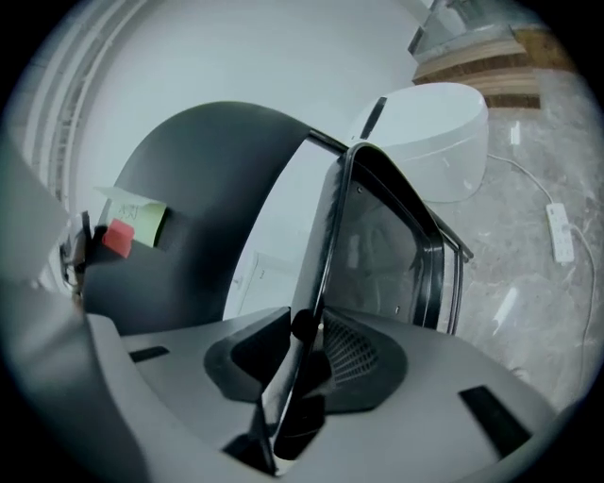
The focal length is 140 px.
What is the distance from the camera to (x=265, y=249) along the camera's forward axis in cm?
101.4

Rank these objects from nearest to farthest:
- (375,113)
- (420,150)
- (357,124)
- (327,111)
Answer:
(420,150), (375,113), (357,124), (327,111)

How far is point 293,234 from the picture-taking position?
102.5 centimetres

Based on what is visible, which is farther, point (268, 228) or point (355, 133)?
point (268, 228)

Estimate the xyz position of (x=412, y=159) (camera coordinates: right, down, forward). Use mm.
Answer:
(417, -296, 424)

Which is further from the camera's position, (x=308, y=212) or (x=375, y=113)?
(x=308, y=212)

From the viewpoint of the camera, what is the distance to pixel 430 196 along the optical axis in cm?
61.0

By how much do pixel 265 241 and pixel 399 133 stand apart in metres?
0.965

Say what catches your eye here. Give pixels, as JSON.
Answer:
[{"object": "thin frame bar", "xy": [325, 245]}]

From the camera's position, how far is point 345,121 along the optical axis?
80.0 cm

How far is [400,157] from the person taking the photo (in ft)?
1.480

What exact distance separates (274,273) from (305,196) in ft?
1.788

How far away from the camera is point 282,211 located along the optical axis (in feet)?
3.109

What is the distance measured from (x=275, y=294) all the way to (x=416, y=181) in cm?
92.1

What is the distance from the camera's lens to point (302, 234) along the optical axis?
1.040 meters

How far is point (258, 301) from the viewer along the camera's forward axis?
72.7 cm

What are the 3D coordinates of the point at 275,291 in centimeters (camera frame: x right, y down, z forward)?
(-15.3, 29.4, 73.0)

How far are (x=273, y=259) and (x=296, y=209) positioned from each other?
393 mm
